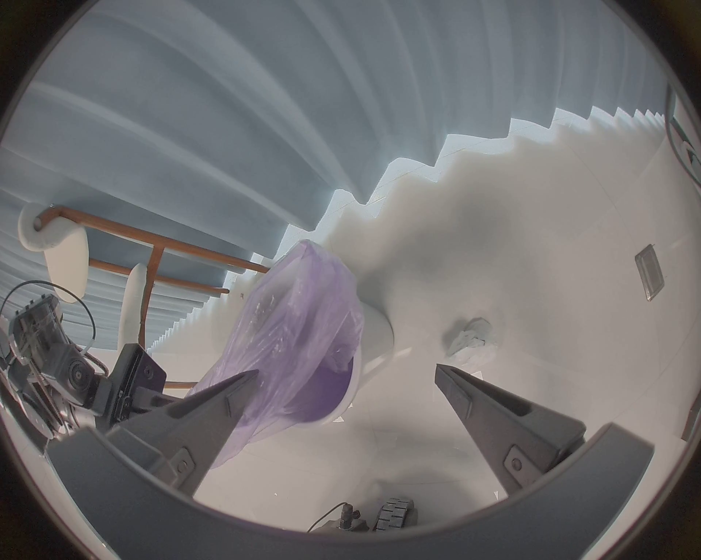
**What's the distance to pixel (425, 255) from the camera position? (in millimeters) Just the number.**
432

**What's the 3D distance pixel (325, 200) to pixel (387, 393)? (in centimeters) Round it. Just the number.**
56

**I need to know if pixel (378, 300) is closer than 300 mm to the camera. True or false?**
False

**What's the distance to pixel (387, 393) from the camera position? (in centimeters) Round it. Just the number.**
40

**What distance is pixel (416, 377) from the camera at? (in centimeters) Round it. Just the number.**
38

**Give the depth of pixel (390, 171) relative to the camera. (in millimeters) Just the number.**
532

